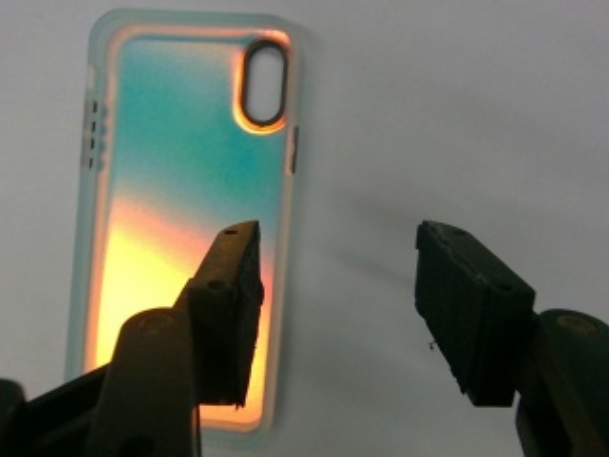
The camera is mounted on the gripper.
Prompt: distance camera the spot at [472, 54]
I need it in centimetres. Reply in plain English.
Response: From the lens, the spot at [472, 54] is about 13.8cm away.

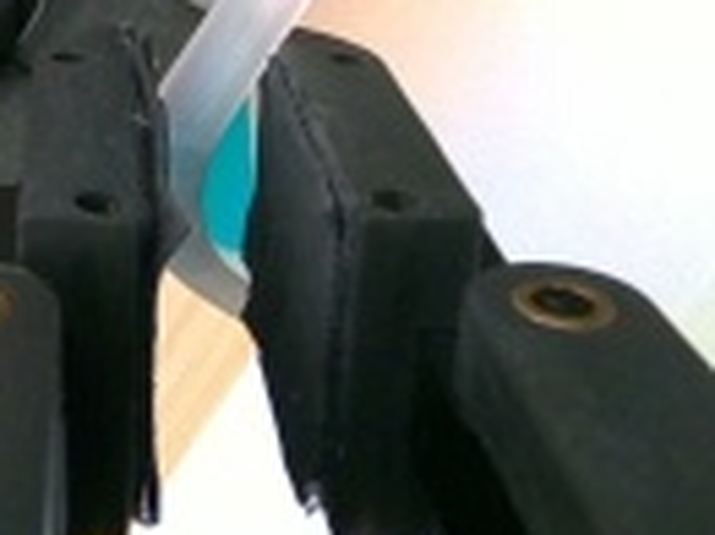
Prompt: distance camera the spot at [281, 210]
I need it in centimetres. Reply in plain English.
Response: From the lens, the spot at [281, 210] is about 10.1cm away.

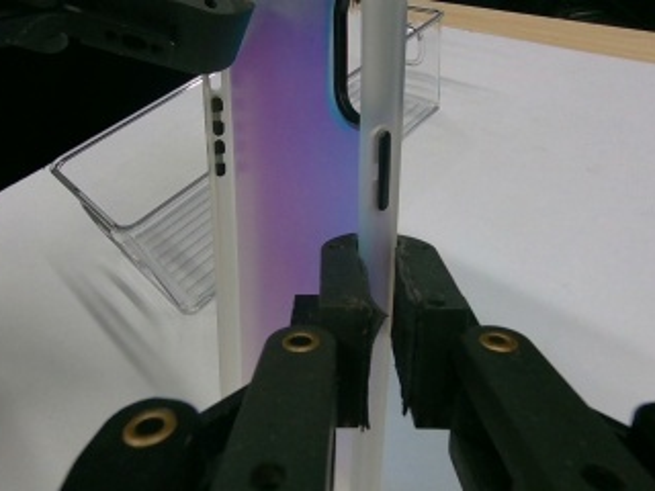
Prompt: distance camera the spot at [50, 402]
I need it in centimetres. Reply in plain English.
Response: From the lens, the spot at [50, 402] is about 23.7cm away.

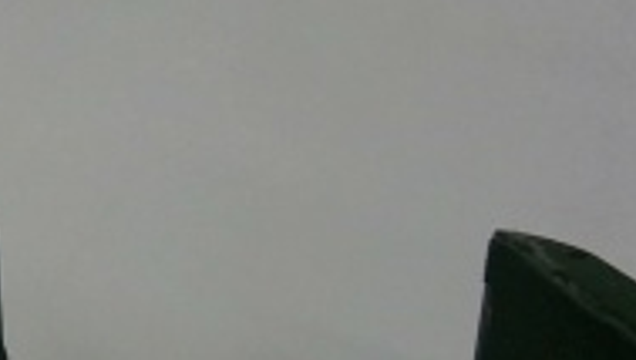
Prompt: distance camera the spot at [72, 35]
I need it in centimetres. Reply in plain English.
Response: From the lens, the spot at [72, 35] is about 27.1cm away.

